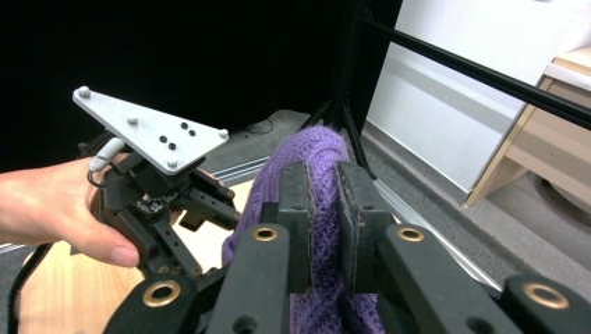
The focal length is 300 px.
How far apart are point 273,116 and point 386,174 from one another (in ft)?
2.68

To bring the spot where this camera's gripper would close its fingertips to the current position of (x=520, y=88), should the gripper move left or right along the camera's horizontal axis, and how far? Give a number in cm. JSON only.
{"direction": "right", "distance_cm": 64.1}

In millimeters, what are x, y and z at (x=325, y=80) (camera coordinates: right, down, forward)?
(181, -511, 1756)

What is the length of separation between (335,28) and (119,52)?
1.01m

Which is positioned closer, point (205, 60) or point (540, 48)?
point (540, 48)

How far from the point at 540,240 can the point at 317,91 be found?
1.31 m

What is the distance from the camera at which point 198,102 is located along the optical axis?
140.0 centimetres

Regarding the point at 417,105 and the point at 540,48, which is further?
the point at 417,105

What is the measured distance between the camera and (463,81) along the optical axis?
1.29m

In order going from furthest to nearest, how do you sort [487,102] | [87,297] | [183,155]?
1. [487,102]
2. [87,297]
3. [183,155]

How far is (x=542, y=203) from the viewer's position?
4.938ft

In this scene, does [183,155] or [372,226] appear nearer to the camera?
[372,226]

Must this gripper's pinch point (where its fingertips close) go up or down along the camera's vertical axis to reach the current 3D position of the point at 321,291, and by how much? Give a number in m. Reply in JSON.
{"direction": "down", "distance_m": 0.030}

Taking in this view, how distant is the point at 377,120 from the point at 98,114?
176.3 centimetres

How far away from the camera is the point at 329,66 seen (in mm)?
1705

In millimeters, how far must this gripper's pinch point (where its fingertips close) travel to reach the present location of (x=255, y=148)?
1618

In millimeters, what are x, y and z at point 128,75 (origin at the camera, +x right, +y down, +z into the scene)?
(-632, -352, 1149)

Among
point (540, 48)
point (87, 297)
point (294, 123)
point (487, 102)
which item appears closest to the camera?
point (87, 297)

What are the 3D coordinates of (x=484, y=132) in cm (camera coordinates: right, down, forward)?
(81.5, -15.0, 128.9)

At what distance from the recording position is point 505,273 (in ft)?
3.90

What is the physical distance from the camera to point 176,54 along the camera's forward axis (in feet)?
3.98

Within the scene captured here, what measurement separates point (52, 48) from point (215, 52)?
1.858 ft

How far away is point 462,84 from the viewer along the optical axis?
1301 mm

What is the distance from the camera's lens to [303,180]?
9.3cm

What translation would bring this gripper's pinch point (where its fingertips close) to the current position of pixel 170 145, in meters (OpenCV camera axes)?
(-0.092, -0.023, 0.090)

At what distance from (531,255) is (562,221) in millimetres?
335

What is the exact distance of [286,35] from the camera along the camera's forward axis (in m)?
1.46
